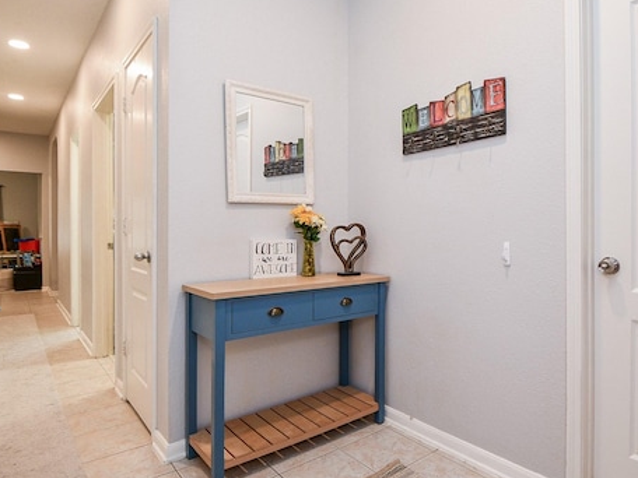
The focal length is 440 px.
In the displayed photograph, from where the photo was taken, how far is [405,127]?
2256 millimetres

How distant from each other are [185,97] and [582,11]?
171 centimetres

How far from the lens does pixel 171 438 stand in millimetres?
2086

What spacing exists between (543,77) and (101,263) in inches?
139

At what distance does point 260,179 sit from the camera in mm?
2324

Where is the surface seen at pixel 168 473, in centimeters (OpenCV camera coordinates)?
(-65, 103, 198)

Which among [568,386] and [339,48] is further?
[339,48]

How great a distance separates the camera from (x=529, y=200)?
1.70m

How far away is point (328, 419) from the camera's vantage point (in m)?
2.20

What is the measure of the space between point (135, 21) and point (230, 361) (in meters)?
2.01

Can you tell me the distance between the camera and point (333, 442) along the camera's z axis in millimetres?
2183

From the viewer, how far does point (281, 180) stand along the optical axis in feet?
7.87

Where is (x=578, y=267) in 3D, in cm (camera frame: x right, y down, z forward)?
(97, 11, 154)

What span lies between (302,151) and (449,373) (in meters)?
1.42

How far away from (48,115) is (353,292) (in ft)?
20.8

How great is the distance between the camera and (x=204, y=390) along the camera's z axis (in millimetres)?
2186

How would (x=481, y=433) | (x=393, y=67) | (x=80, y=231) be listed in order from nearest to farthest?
1. (x=481, y=433)
2. (x=393, y=67)
3. (x=80, y=231)

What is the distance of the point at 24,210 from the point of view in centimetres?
987

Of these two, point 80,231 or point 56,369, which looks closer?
point 56,369

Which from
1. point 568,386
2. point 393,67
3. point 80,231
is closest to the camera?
point 568,386

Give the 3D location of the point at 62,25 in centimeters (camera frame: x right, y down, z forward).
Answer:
(-207, -173, 376)

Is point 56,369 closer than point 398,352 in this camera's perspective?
No

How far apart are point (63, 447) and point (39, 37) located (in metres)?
3.48
